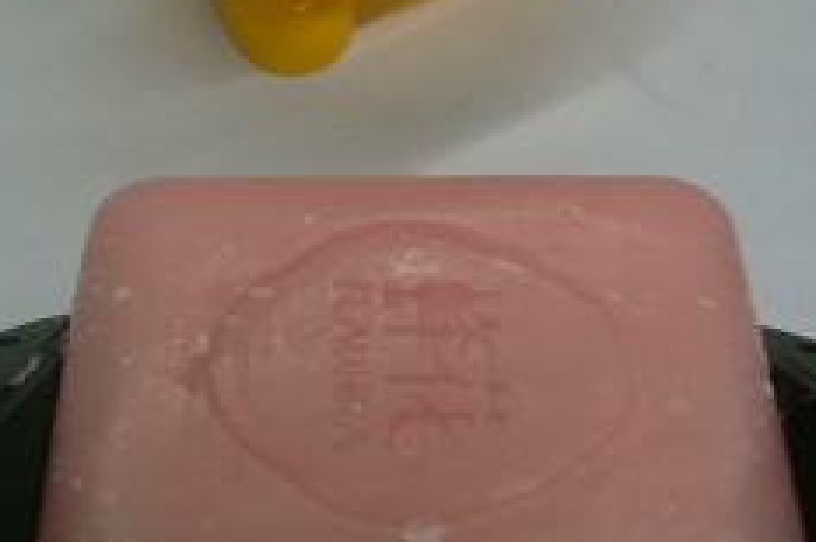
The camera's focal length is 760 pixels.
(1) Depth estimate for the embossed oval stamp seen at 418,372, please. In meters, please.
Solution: ~0.076 m
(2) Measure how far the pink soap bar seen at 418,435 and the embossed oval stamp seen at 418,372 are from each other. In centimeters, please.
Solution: ~0.6 cm
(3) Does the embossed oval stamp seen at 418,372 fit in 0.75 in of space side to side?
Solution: no
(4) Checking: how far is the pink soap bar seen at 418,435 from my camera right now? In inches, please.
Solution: ~2.9 in
